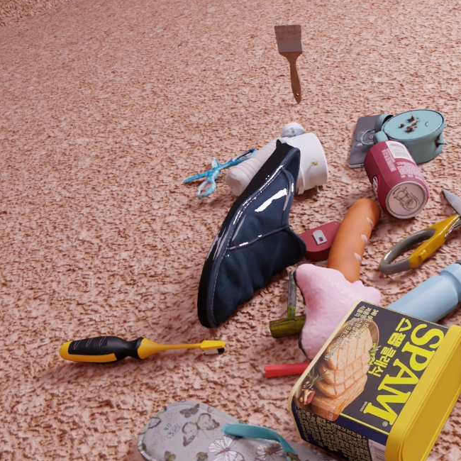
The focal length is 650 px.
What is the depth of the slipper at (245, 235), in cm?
76.4
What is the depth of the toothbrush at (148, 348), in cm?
71.7
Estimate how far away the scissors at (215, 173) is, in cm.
100.1
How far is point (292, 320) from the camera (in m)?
0.713
